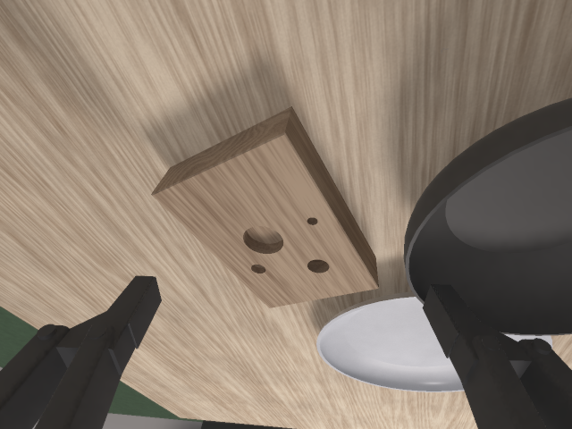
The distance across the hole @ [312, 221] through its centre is 0.4 cm.
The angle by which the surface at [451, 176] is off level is 83°.
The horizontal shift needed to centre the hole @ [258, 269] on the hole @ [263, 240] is 2.2 cm.
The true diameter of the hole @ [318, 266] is 1.0 cm.
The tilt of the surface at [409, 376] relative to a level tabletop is 30°.
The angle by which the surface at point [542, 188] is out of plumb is 90°.
